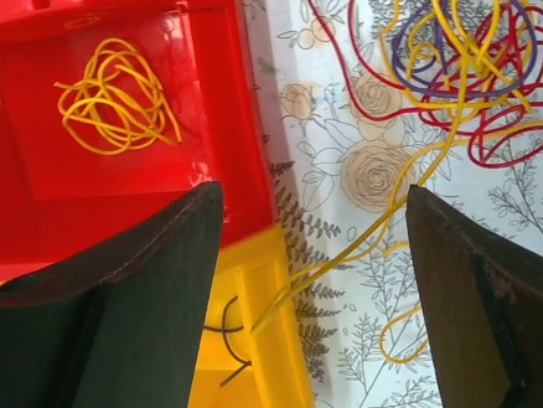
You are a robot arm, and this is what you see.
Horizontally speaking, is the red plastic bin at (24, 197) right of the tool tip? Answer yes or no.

No.

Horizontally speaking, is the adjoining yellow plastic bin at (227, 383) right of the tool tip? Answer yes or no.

No.

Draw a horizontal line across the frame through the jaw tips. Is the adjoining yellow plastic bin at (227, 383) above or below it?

The adjoining yellow plastic bin at (227, 383) appears below the jaw tips in the frame.

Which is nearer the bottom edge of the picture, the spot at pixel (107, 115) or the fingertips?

The fingertips are closer to the bottom edge than the spot at pixel (107, 115).

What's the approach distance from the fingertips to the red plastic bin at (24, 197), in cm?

Something like 7.5cm.

